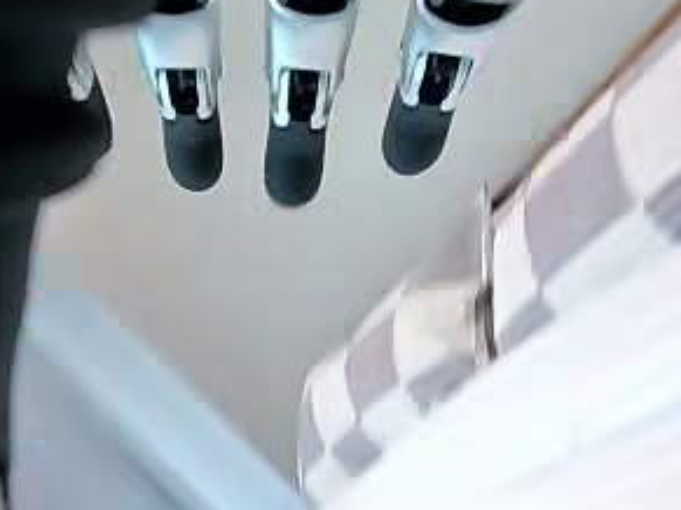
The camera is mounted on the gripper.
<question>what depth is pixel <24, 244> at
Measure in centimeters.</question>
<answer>6.1</answer>
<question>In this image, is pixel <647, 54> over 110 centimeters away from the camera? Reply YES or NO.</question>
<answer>NO.</answer>
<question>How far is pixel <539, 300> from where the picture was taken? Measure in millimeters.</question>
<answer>886</answer>
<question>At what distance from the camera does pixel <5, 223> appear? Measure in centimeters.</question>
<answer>5.7</answer>
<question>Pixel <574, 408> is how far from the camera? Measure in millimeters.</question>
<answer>622</answer>
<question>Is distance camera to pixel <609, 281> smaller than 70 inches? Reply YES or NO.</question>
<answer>YES.</answer>
